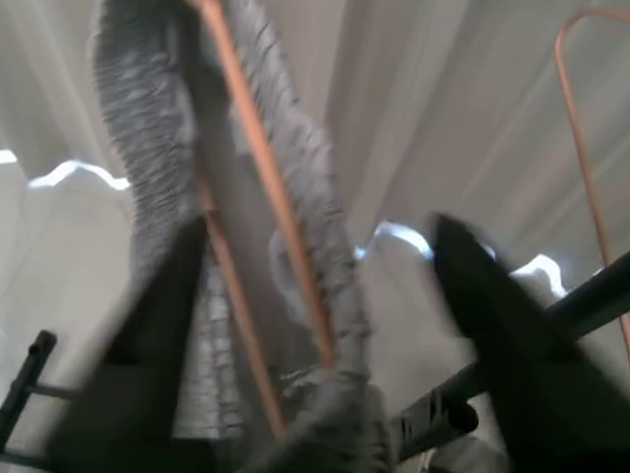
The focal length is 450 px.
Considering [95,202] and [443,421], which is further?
[95,202]

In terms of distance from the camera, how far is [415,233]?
130.6cm

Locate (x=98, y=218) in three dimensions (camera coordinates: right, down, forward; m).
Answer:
(-0.622, -0.053, 1.235)

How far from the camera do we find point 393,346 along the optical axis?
3.813 ft

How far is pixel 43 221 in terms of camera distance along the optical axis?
1.205m

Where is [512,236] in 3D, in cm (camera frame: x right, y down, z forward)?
(53.3, -0.1, 124.0)

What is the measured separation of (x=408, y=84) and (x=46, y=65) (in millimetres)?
821

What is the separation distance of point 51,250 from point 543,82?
1.232 m

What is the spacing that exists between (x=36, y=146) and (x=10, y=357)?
58.0cm

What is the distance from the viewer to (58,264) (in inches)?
45.14

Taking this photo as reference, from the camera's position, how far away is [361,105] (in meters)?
0.927

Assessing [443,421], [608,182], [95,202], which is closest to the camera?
[443,421]

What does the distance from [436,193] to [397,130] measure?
0.254 meters

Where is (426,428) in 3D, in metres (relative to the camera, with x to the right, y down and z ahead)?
(0.094, 0.163, 0.383)

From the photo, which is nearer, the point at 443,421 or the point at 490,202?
the point at 443,421

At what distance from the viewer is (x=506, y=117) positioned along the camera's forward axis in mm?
923

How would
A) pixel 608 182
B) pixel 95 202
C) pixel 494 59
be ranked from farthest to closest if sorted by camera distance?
pixel 95 202, pixel 608 182, pixel 494 59

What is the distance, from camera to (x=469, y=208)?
1166mm

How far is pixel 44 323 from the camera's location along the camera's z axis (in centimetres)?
106.1

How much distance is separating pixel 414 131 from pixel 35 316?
3.324ft

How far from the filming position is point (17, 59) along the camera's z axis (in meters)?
0.987

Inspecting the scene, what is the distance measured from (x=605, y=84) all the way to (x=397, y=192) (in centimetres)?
47.3
